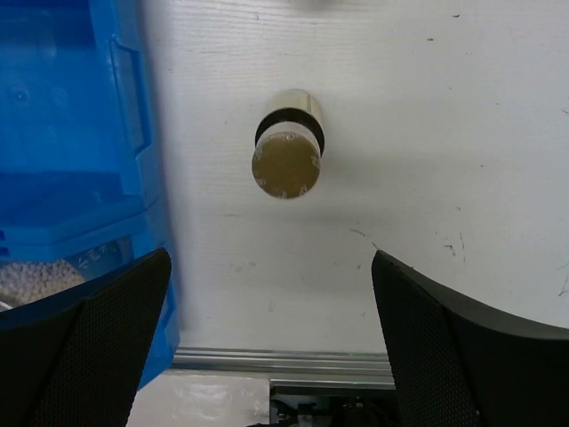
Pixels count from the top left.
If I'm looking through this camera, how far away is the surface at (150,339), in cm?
about 12.8 cm
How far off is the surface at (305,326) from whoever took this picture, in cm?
about 36.1 cm
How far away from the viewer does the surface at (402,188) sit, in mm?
about 298 mm
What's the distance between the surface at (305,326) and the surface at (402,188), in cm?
about 17.1 cm
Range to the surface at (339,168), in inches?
about 11.6 in
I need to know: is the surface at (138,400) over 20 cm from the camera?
yes
